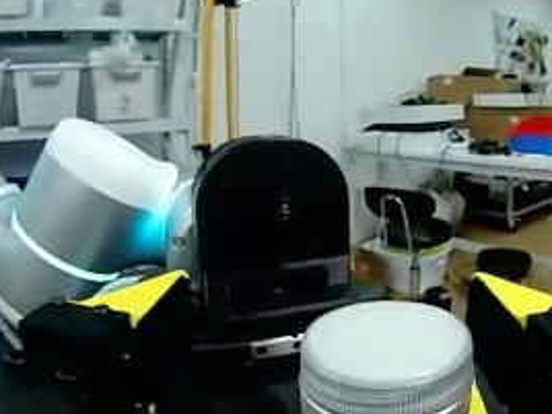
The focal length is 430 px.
Operator: which is deeper the point at <69, 204> or the point at <447, 202>
Robot: the point at <447, 202>
Operator: Between the point at <398, 62> and the point at <38, 108>, which is further from where the shot was taken?
Robot: the point at <398, 62>
Operator: quick q: the point at <499, 95> farther from cam than the point at <3, 153>? (yes/no)
Robot: yes
Operator: Estimate the real-world distance between the point at <38, 108> and the point at <3, 153>. (Unit: m)
Robot: 0.50 metres
